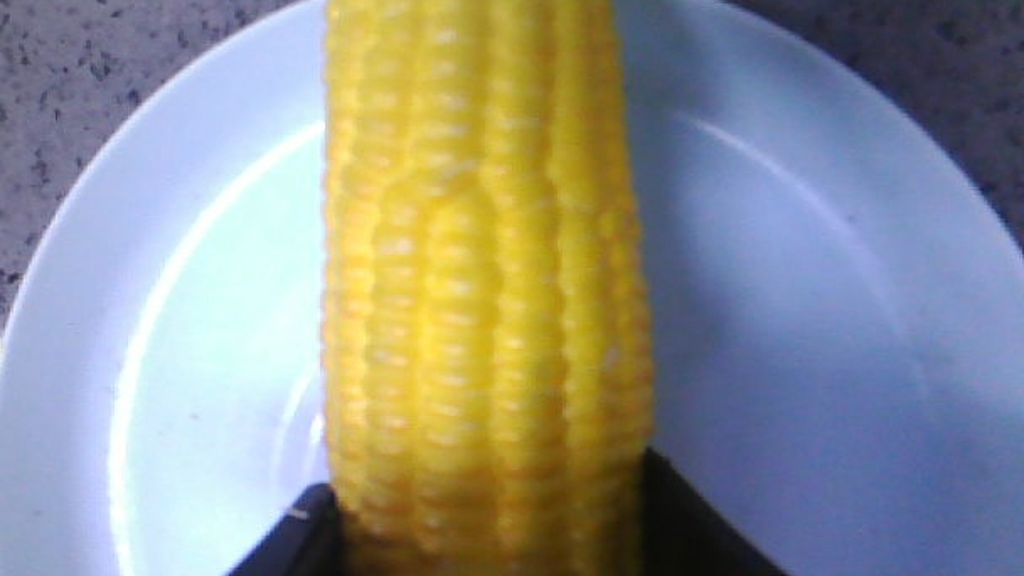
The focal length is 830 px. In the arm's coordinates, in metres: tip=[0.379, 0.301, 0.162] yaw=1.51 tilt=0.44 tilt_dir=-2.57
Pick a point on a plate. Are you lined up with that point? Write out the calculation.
Plate: at (839, 280)
Going straight down, the gripper lands at: (501, 543)
Offset right in the image ≈ 0.048 m
Offset up in the image ≈ 0.036 m
Image right, in the arm's axes = (cos(yaw), sin(yaw)) = (cos(1.51), sin(1.51)) = (0.061, 0.998)
Image up, in the arm's axes = (-sin(yaw), cos(yaw)) = (-0.998, 0.061)
Move = offset right * image right + offset up * image up = 0.048 * (0.061, 0.998) + 0.036 * (-0.998, 0.061) = (-0.033, 0.050) m
Goal = tip + move = (0.379, 0.301) + (-0.033, 0.050) = (0.346, 0.351) m
Length of the move = sqrt((-0.033)^2 + 0.050^2) = 0.060 m
Lined up (within 0.02 m)? 0.060 >= 0.02, so no
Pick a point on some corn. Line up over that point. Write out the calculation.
Corn: at (490, 373)
Going straight down, the gripper lands at: (501, 543)
Offset right in the image ≈ 0.003 m
Offset up in the image ≈ 0.025 m
Image right, in the arm's axes = (cos(yaw), sin(yaw)) = (cos(1.51), sin(1.51)) = (0.061, 0.998)
Image up, in the arm's axes = (-sin(yaw), cos(yaw)) = (-0.998, 0.061)
Move = offset right * image right + offset up * image up = 0.003 * (0.061, 0.998) + 0.025 * (-0.998, 0.061) = (-0.025, 0.005) m
Goal = tip + move = (0.379, 0.301) + (-0.025, 0.005) = (0.354, 0.306) m
Length of the move = sqrt((-0.025)^2 + 0.005^2) = 0.025 m
Lined up before the move (within 0.02 m)? 0.025 >= 0.02, so no
